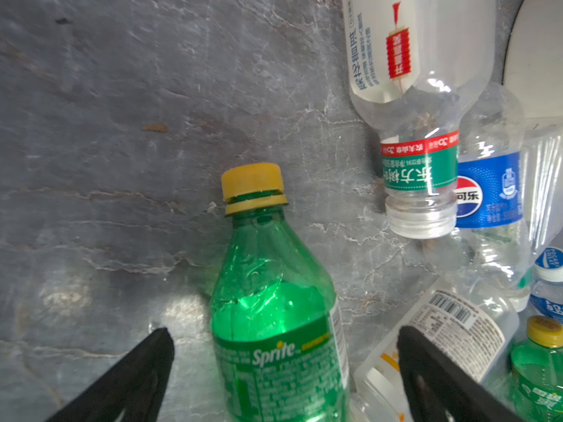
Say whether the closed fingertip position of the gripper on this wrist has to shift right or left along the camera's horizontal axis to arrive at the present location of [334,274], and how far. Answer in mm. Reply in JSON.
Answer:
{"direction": "right", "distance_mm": 39}

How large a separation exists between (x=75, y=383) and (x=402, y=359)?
0.143m

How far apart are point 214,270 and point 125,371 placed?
61 millimetres

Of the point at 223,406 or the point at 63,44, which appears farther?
the point at 223,406

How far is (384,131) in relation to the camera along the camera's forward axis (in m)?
0.140

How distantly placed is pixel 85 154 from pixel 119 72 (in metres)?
0.037

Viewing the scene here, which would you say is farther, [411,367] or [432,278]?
[432,278]

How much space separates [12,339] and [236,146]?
12.4 centimetres

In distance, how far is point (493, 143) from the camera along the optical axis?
0.145 meters

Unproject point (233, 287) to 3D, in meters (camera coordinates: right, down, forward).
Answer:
(-0.020, 0.030, 0.100)

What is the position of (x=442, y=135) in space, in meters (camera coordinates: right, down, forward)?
(0.087, -0.038, 0.129)

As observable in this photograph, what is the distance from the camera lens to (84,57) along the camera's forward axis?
97 mm

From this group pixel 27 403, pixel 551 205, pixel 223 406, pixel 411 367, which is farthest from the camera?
pixel 551 205

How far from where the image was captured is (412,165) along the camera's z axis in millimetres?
137

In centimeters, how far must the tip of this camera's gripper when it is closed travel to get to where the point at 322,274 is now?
3.4

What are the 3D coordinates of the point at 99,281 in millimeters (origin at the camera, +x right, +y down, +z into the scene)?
(-84, 30, 109)

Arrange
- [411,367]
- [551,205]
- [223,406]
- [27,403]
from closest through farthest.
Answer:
[411,367] → [27,403] → [223,406] → [551,205]

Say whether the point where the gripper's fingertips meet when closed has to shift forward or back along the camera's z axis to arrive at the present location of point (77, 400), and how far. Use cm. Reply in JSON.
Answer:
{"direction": "back", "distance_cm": 3.0}

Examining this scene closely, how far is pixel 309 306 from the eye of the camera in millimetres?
97

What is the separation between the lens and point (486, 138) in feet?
0.475

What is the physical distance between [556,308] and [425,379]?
336 mm

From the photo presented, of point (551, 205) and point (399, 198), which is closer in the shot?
point (399, 198)

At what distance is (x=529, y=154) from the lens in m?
0.167

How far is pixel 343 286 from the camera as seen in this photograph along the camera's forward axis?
17.5 centimetres

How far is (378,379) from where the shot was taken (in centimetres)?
16.2

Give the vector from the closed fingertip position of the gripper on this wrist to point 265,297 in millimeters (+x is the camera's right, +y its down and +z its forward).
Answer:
(-5, -17, 1)

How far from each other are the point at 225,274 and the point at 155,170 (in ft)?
0.189
